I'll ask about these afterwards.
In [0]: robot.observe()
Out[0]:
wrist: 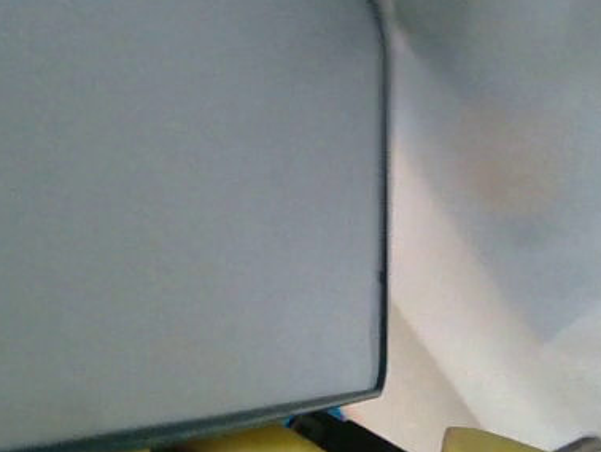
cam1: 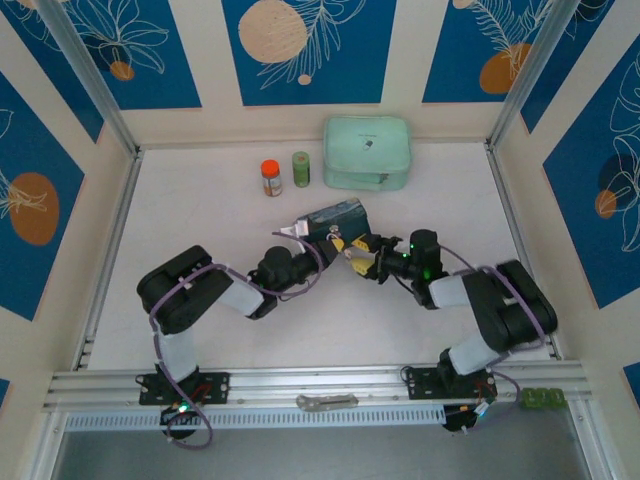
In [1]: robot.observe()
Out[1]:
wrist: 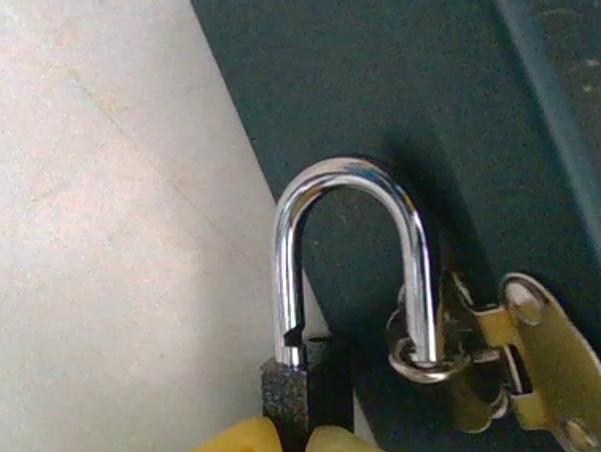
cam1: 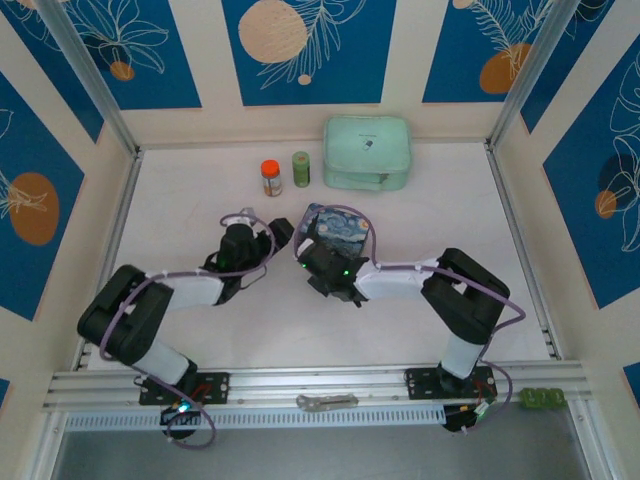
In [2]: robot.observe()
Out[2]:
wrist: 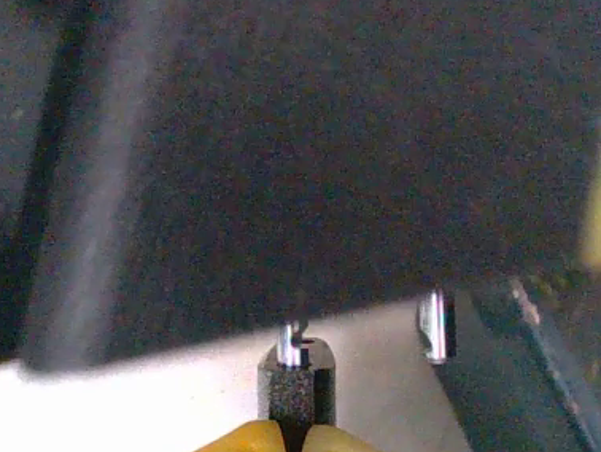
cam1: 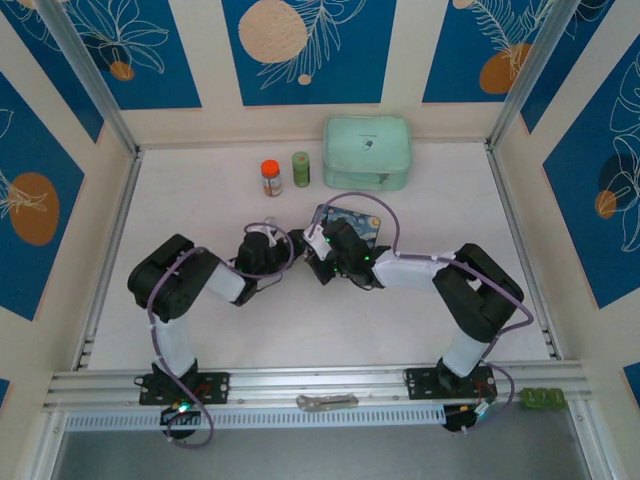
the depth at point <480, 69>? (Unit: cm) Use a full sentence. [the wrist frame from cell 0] Point <480, 69> is at a depth of 17.4cm.
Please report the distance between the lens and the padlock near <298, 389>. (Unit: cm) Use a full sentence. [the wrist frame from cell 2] The padlock near <298, 389> has a depth from the camera of 9.4cm.
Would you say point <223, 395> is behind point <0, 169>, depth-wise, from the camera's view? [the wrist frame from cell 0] yes
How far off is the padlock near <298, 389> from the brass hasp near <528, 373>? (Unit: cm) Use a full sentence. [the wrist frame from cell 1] distance from the brass hasp near <528, 373> to the padlock near <298, 389> is roughly 3.3cm
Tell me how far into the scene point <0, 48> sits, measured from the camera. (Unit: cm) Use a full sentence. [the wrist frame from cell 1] The distance between the camera and point <0, 48> comes out to 11.0cm.
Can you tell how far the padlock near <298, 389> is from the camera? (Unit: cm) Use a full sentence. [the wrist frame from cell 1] The image puts the padlock near <298, 389> at a depth of 9.2cm.
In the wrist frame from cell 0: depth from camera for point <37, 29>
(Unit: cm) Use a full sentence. The distance between the camera and point <37, 29> comes out to 7.3cm.
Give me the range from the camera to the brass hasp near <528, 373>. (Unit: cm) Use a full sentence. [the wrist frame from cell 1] Along the camera's viewing axis, the brass hasp near <528, 373> is 7.6cm out.
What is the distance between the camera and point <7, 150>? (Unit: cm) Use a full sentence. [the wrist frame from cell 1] From the lens, point <7, 150> is about 10.8cm away.
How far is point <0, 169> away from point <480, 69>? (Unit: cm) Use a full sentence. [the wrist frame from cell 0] The direct distance between point <0, 169> and point <480, 69> works out to 14.0cm.
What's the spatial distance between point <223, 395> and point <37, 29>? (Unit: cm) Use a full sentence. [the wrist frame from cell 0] The distance of point <223, 395> from point <37, 29> is about 6.2cm.
